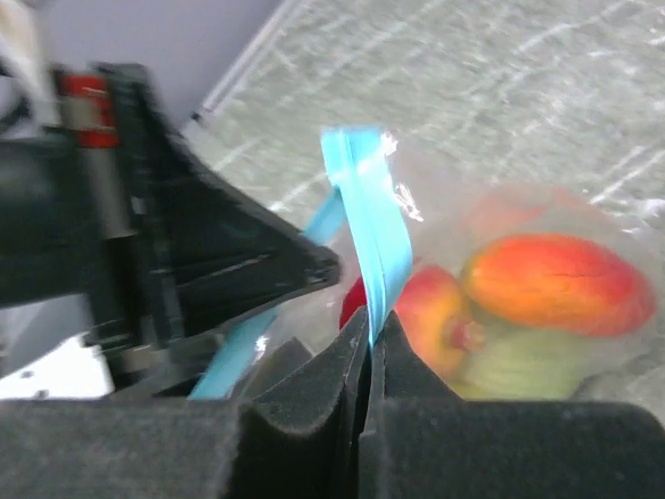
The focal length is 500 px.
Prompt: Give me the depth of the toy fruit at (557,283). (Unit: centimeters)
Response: I'd say 24.3cm.

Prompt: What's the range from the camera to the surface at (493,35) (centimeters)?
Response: Maybe 41.5cm.

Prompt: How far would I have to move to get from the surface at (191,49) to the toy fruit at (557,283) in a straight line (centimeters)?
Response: My estimate is 47.3cm.

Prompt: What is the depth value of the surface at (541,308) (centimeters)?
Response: About 24.8cm.

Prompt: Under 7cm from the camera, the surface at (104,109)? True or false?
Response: false

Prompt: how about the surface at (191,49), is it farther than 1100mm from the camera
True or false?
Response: false

